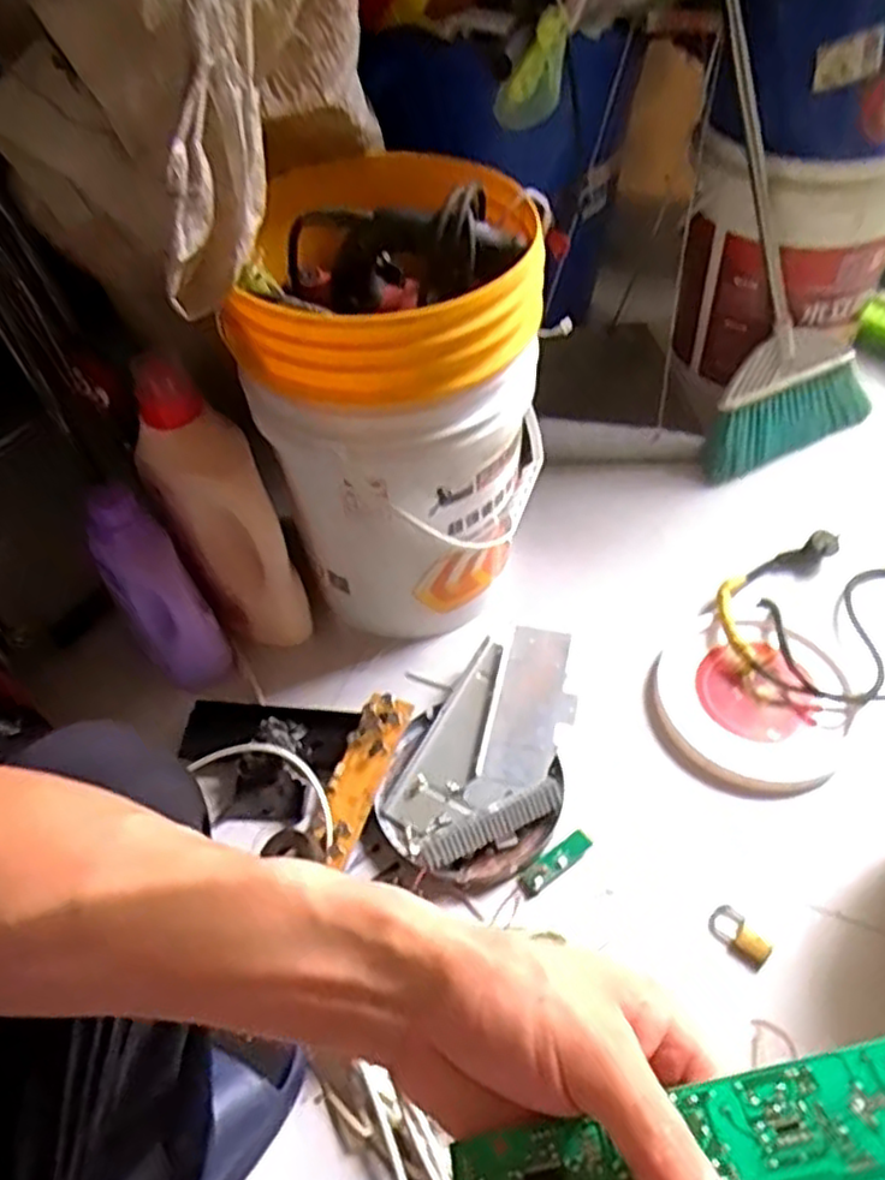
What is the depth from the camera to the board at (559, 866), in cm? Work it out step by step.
Opposite edges: (520, 889), (587, 835)
True size across the view ~ 8.7 cm
Size in the image = sqrt((587 - 520)**2 + (889 - 835)**2) = 86 px
Focal length ~ 820 px
Depth = focal length * true size / size in the image = 820 * 8.7 / 86 = 83.0 cm
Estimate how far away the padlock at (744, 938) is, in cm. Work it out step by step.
Opposite edges: (712, 912), (766, 962)
True size across the view ~ 7.0 cm
Size in the image = sqrt((766 - 712)**2 + (962 - 912)**2) = 74 px
Depth = focal length * true size / size in the image = 820 * 7.0 / 74 = 77.6 cm
